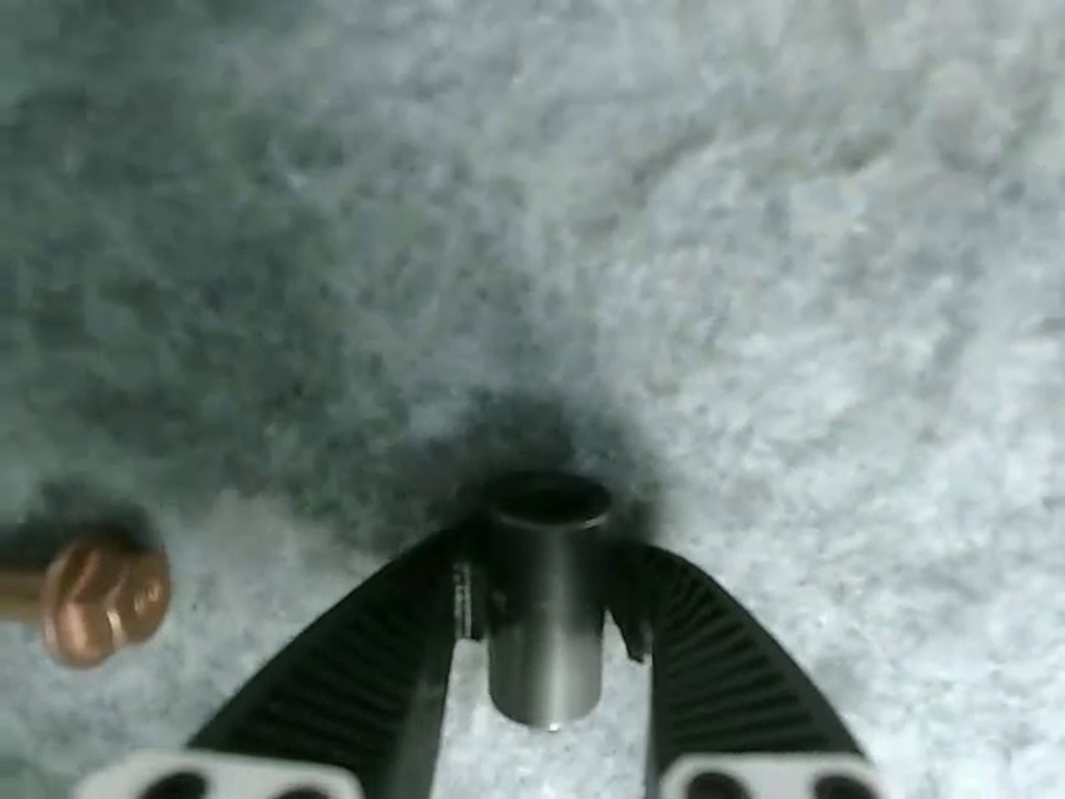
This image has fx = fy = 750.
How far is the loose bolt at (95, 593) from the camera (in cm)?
11.1
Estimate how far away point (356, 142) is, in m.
0.090
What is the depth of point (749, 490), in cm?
10.5
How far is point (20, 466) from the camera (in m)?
0.107
